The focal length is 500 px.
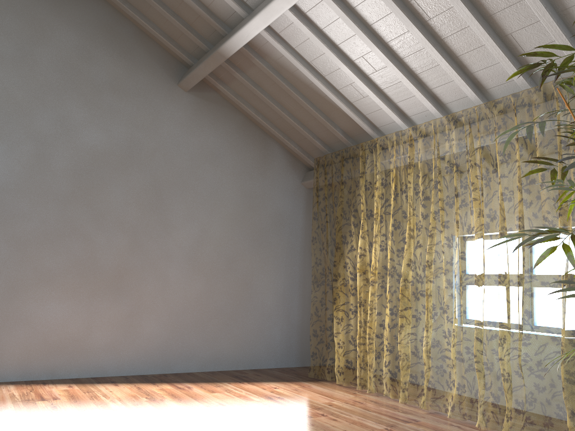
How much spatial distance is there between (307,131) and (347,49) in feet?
4.94

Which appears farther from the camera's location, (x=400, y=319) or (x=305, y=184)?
(x=400, y=319)

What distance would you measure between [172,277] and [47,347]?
4.58 ft

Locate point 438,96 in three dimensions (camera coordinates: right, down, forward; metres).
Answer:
(1.36, -1.08, 4.49)

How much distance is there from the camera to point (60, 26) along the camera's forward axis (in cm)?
514

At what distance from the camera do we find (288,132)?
613 centimetres

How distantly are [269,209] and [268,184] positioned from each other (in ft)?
1.01

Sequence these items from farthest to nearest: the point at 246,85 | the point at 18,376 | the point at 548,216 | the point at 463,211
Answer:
1. the point at 463,211
2. the point at 548,216
3. the point at 246,85
4. the point at 18,376

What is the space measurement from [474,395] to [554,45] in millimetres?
11105

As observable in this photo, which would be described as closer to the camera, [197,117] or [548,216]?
[197,117]

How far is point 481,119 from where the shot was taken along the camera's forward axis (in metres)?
12.2

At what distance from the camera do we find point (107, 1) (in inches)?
214

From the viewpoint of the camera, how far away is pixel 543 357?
1054 centimetres

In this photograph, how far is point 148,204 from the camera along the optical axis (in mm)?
5458

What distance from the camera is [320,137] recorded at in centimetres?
591

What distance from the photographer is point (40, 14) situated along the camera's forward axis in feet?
16.5

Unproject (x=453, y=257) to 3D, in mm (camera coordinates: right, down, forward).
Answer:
(4015, 1026, 12049)

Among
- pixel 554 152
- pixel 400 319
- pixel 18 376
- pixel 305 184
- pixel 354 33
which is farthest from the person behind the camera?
pixel 400 319

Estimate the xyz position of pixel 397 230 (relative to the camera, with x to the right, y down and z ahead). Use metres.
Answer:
(3.21, 0.45, 14.56)

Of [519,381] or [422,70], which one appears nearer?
[422,70]

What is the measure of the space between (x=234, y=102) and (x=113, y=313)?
275 centimetres

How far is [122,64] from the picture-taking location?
5.45 metres

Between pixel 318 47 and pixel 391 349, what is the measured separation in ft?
36.3
